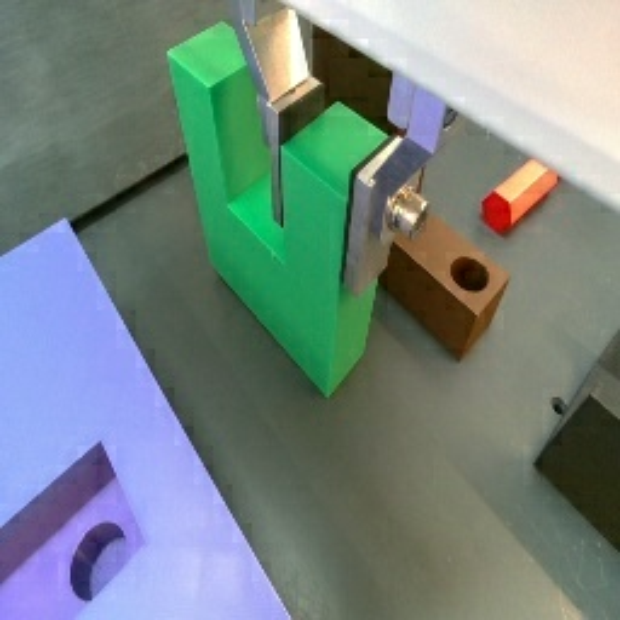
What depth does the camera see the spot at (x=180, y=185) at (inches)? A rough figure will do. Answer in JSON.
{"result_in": 11}

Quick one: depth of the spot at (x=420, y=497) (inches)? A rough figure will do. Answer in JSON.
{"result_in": 7}

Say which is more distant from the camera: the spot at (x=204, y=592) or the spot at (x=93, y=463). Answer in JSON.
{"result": "spot at (x=93, y=463)"}

